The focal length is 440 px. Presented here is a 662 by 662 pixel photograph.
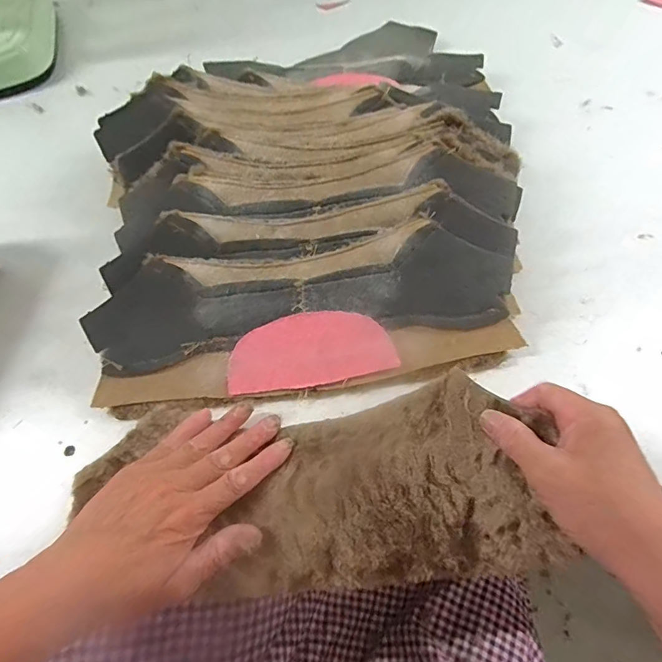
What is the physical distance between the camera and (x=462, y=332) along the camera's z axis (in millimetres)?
363

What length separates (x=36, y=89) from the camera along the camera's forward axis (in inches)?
24.08

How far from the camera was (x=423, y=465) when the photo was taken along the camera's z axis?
30.1 cm

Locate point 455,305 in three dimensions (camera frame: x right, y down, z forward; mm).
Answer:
(103, -21, 361)

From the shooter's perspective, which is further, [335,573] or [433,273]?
[433,273]

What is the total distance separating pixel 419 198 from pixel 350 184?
0.203 feet

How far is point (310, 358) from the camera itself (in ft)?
1.191

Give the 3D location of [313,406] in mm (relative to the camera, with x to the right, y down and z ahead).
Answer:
(-14, 63, 361)

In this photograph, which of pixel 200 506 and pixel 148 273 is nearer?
pixel 200 506

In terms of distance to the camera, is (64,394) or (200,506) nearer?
(200,506)

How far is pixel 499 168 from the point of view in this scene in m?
0.405

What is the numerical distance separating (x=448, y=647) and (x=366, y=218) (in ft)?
1.393

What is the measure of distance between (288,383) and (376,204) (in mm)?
169

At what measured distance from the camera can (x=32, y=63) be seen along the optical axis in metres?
0.608

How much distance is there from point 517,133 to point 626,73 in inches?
8.40

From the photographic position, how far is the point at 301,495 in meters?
0.306

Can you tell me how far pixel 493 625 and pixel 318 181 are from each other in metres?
0.473

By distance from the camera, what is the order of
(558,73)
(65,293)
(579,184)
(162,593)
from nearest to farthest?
(162,593)
(65,293)
(579,184)
(558,73)

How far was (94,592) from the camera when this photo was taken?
0.837 feet

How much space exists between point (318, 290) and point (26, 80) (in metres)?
0.574

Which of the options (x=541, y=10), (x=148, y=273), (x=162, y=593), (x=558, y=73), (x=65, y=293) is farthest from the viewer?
(x=541, y=10)

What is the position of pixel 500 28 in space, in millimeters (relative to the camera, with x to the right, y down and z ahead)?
(248, -442, 639)

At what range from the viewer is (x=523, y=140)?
1.705ft
